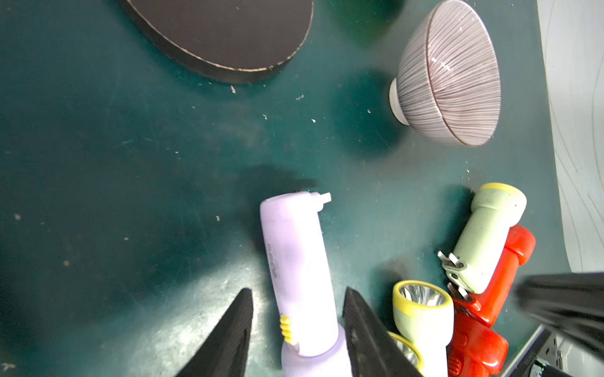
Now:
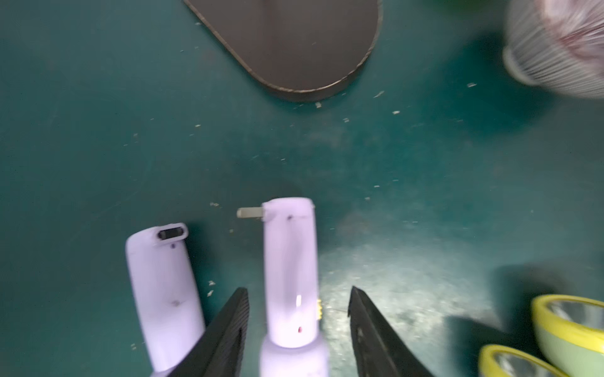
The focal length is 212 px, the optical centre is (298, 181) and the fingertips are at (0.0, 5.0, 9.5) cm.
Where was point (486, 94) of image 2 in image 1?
[376, 122]
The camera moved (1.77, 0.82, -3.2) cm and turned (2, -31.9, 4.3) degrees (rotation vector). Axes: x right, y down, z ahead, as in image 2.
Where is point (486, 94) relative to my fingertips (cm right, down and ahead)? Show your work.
Match in image 1: (376, 122)
Lens distortion: small
Without the rotation = (376, 122) rotated by (-2, 31.9, -4.3) degrees = (559, 88)
Parallax in x = 559 - 486 = 73 px
Pixels from centre = 559 - 298 = 261 px
Depth = (focal length × move right - pixels from centre × move ahead) / parallax = (212 × 1.77 - 261 × (-3.2)) / 73 = (375.24 - (-835.2)) / 73 = 1210.44 / 73 = 16.6 cm
Right of the camera ≈ 14.7 cm
Down from the camera ≈ -6.4 cm
Offset = (right, down, depth) - fingertips = (14.7, -6.4, 16.6) - (0.0, 5.0, 9.5) = (14.7, -11.4, 7.1) cm
Between the fingers? no
